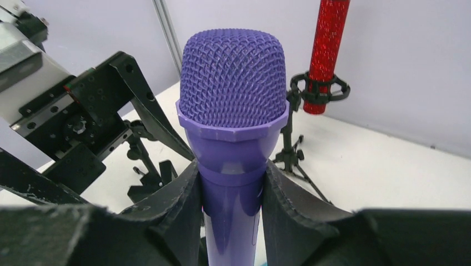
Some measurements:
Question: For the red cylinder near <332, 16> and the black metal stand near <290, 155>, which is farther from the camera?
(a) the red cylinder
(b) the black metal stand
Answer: (b)

